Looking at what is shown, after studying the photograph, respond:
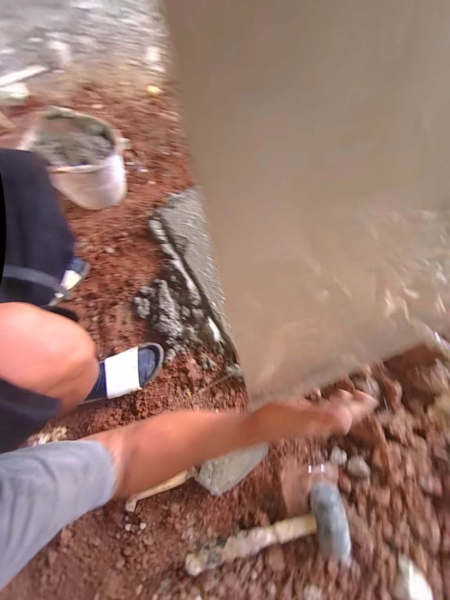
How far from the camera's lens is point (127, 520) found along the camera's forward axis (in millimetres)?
439

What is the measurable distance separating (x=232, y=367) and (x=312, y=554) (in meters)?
0.373

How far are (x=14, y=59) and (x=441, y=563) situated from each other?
2.617m

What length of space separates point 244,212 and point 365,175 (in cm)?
104.6

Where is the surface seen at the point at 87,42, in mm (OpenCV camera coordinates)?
(-812, -1521, 1228)

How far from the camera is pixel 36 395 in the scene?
0.695ft

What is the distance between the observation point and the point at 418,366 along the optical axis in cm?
51.2

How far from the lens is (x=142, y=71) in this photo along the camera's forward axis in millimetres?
1193

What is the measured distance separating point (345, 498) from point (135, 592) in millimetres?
448

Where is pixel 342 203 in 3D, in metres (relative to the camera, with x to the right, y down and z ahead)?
(0.834, -0.686, 1.476)

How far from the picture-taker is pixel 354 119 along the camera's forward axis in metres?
1.300

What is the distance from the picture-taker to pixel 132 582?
0.404 m

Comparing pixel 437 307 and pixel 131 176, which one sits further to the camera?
pixel 131 176

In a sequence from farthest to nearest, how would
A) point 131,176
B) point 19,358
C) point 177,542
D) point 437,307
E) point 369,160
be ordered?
point 369,160, point 131,176, point 437,307, point 177,542, point 19,358

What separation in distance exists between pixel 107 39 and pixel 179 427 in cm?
205.7

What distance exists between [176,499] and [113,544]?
5.93 inches

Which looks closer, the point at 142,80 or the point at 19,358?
the point at 19,358

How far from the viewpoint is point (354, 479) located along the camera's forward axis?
0.441 metres

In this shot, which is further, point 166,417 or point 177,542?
point 177,542

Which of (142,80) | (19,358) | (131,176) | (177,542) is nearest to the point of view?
(19,358)

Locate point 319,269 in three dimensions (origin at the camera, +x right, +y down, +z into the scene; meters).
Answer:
(0.411, -0.134, 0.903)

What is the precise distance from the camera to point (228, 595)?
0.389 metres

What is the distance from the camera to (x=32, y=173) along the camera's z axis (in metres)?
0.371
